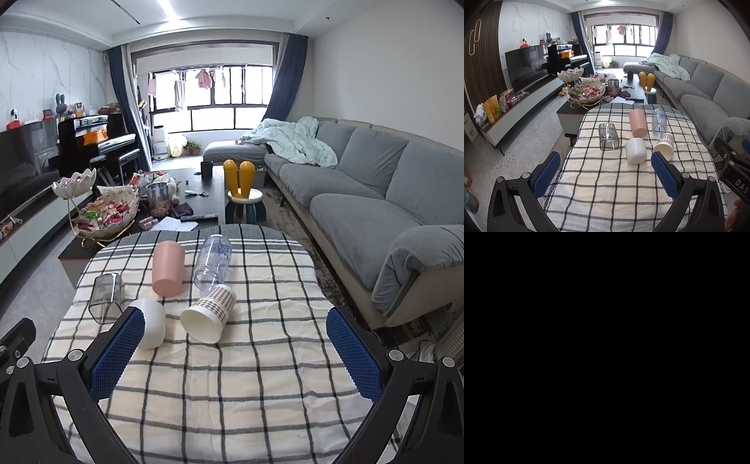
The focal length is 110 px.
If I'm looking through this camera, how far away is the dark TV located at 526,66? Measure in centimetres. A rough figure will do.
~138 centimetres
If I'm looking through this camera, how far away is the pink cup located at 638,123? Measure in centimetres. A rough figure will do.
~41 centimetres
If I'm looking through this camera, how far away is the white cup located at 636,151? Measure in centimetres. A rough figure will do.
~31 centimetres
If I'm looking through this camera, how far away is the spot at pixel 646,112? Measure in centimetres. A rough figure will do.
~56 centimetres
